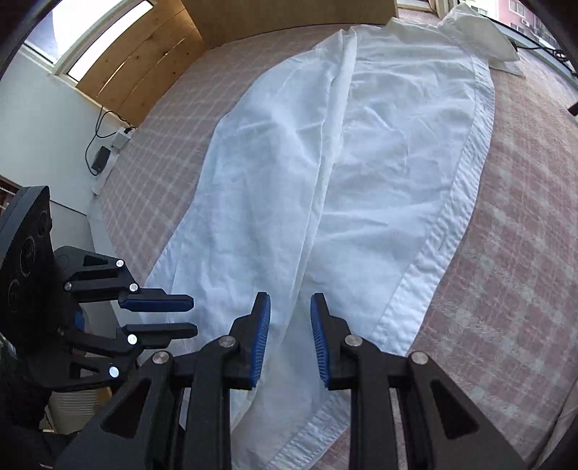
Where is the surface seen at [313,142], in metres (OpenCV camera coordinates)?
(0.020, -0.079, 0.164)

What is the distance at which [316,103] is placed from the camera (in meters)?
0.177

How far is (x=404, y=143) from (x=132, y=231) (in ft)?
1.276

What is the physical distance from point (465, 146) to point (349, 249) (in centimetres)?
12.2

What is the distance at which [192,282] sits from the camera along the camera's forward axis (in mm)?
186

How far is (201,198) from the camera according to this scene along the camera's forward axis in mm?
211

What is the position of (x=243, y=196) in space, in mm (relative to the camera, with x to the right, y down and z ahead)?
(-36, -37, 178)

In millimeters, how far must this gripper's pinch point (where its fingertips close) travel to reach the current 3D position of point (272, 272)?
28

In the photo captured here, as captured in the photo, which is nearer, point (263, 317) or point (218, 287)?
point (263, 317)

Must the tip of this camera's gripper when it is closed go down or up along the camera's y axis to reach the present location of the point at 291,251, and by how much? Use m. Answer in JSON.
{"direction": "up", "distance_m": 0.030}

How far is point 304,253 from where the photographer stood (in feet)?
0.476

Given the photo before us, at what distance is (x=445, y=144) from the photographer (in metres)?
0.122

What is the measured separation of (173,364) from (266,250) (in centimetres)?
10.2

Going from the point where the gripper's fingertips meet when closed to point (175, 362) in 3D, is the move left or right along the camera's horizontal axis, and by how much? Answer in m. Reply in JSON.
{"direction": "left", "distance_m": 0.044}

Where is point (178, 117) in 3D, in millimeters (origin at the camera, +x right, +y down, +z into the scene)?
(-216, -246, 353)

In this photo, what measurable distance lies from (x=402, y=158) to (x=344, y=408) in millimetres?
171

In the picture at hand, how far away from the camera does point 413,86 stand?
0.473ft

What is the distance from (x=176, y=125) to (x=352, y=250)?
0.403 metres

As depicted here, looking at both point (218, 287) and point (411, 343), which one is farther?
point (218, 287)

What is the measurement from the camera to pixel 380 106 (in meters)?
0.156

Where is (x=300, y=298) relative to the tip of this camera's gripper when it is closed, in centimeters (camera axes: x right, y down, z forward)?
(0.7, 0.0, 1.2)

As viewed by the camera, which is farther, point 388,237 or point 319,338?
point 388,237

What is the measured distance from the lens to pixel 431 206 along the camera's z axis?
0.119 meters

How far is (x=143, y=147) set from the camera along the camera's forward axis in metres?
0.400
